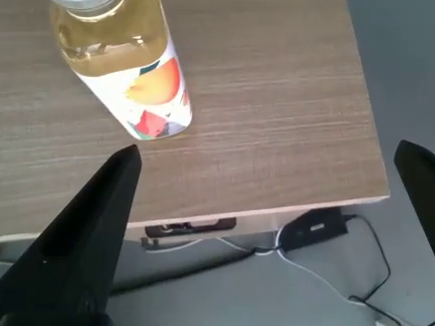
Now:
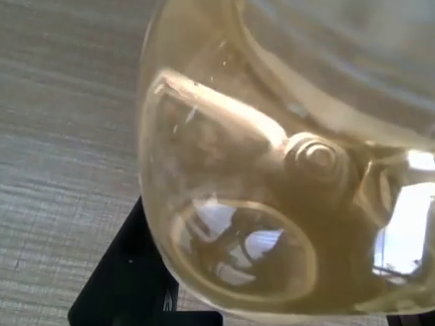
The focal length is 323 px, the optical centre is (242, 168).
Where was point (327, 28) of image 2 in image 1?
out of view
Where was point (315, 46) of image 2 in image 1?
out of view
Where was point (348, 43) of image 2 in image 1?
out of view
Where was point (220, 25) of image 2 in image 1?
out of view
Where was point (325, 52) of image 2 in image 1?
out of view
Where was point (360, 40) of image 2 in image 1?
out of view
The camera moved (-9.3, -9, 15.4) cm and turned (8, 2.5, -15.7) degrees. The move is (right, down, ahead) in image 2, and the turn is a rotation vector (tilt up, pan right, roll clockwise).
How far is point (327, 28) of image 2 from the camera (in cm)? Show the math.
Match in image 1: out of view, so can't triangulate
Depth by eye: about 21.6 cm
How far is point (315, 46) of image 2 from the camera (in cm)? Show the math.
Match in image 1: out of view, so can't triangulate
Depth by eye: about 20.7 cm
